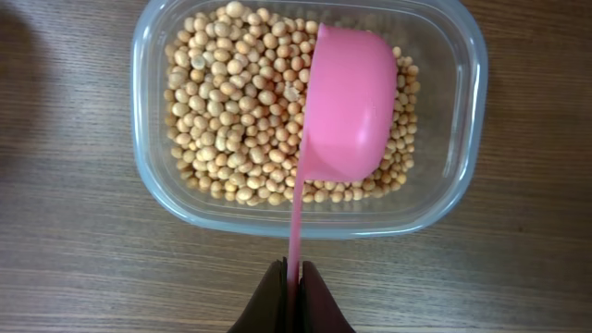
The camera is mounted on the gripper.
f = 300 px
1. Pixel (535, 190) is how far from the camera? I need it in cm. Number only.
22.3
2. How far would I have to move to get from pixel (37, 200) to pixel (579, 248) in a straight line? I need it in cm. Number only.
40.6
3. is pixel (251, 230) nearer to camera compared to pixel (512, 302)
yes
4. Would you say pixel (37, 200) or pixel (177, 88) is farther from the camera?
pixel (37, 200)
5. Estimate the distance between the camera and pixel (579, 248). I need it in cm. Number only.
23.2
6. Give me the range from the camera to pixel (112, 72). I need it in cm. Number only.
19.8
7. Checking: how far is pixel (177, 88) from pixel (512, 302)? I need it in cm. Number only.
28.9
8. Find the real distance, not the image one, between pixel (535, 190) and pixel (251, 230). I need it in cm. Number only.
21.8
